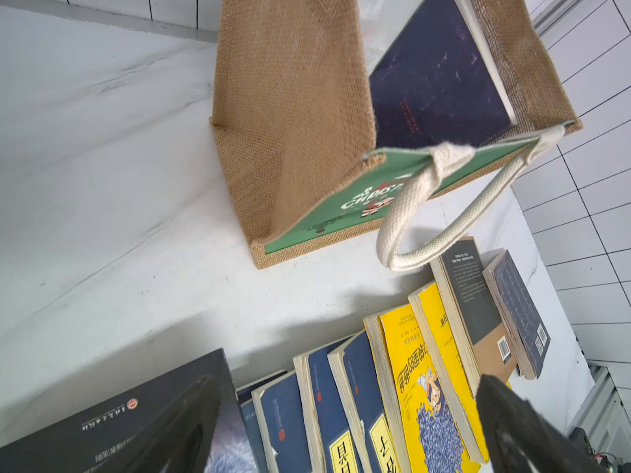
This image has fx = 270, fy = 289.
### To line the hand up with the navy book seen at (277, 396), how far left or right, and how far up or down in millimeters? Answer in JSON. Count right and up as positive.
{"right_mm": -57, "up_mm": -136}

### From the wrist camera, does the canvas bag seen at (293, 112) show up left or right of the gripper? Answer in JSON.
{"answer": "left"}

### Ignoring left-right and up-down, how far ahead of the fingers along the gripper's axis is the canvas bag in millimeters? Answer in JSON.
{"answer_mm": 130}

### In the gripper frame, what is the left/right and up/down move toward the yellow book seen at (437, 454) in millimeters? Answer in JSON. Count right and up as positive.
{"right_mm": 108, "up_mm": -255}

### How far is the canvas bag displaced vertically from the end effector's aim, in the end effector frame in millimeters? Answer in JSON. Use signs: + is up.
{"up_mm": 78}

